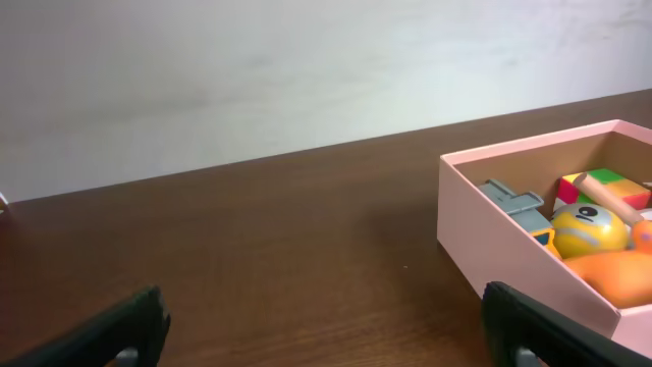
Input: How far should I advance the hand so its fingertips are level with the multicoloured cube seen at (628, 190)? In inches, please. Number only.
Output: 8.0
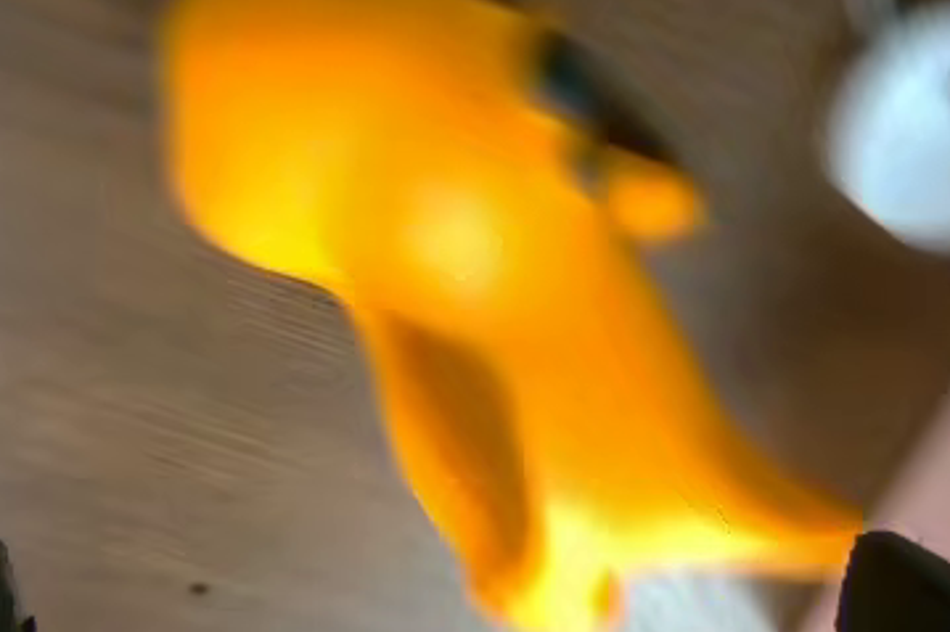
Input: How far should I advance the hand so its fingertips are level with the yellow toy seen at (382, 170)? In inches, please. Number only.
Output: 1.9
